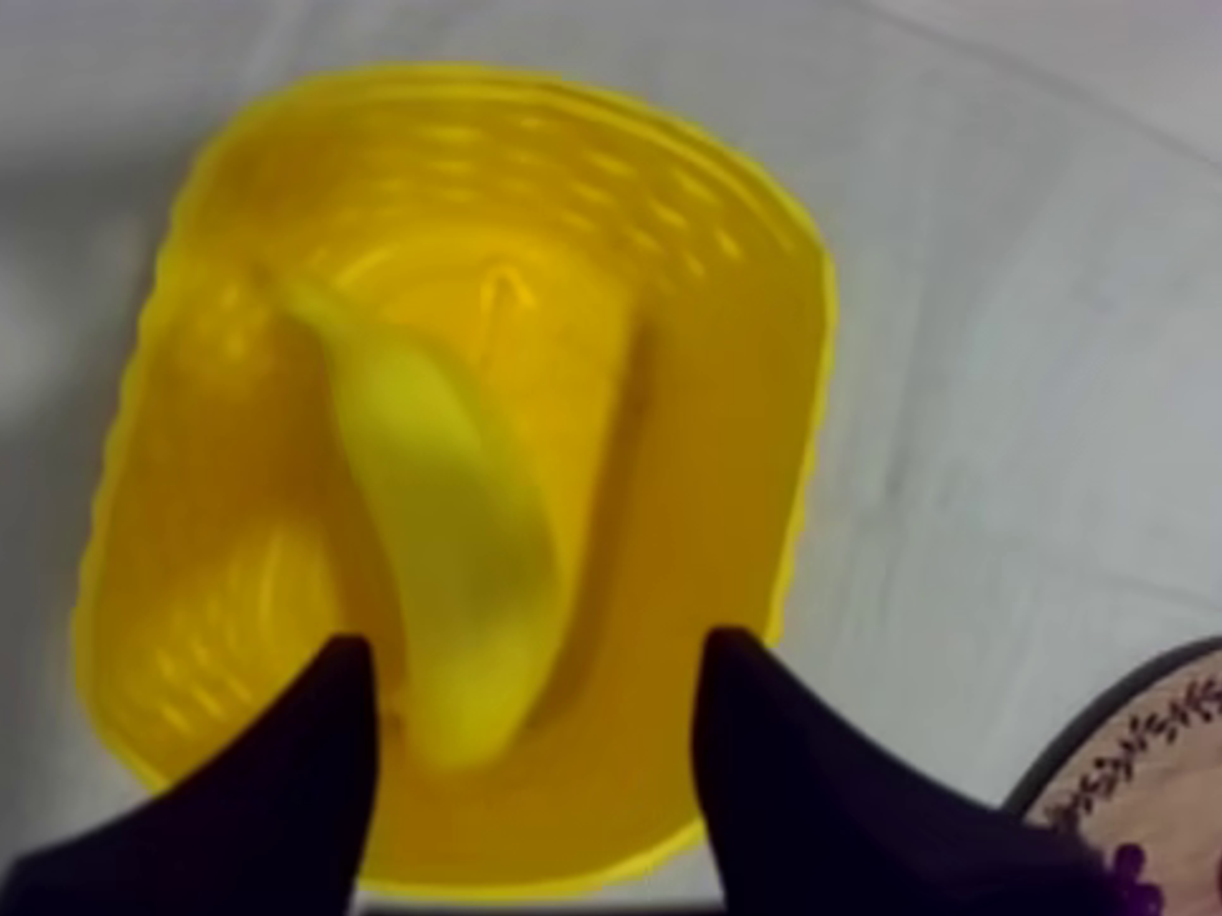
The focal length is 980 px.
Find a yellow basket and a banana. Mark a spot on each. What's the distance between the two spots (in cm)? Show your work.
Yellow basket: at (734, 330), depth: about 32.0 cm
Banana: at (441, 545), depth: about 35.8 cm
Gap in the image plane: about 12.5 cm
Depth gap = 35.8 - 32.0 = 3.8 cm
Distance = sqrt(gap in the image plane^2 + depth gap^2) = sqrt(12.5^2 + 3.8^2) = 13.1 cm
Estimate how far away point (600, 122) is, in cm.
28.2
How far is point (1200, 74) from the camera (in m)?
0.39
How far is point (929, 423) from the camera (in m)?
0.38
